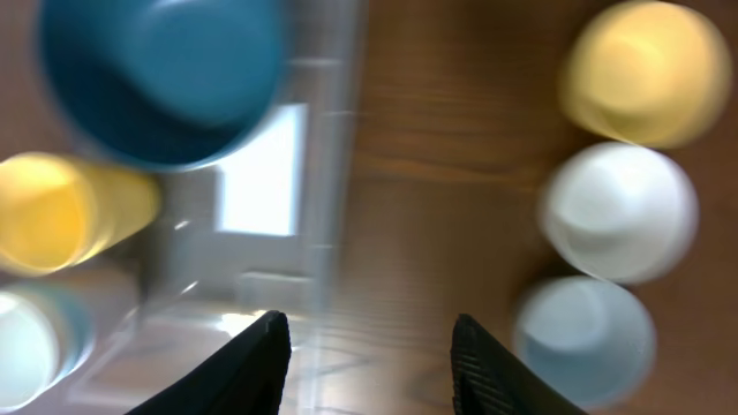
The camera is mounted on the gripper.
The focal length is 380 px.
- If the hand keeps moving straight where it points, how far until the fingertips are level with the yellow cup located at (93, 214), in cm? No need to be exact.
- About 15 centimetres.
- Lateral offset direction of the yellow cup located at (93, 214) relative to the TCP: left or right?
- I'm going with left.
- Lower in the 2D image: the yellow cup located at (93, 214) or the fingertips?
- The fingertips are lower in the 2D image.
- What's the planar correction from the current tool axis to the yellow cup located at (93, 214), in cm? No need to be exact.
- Shift 18 centimetres left and 4 centimetres down.
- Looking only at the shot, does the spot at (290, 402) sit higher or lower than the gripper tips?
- In the shot, the spot at (290, 402) appears lower than the gripper tips.
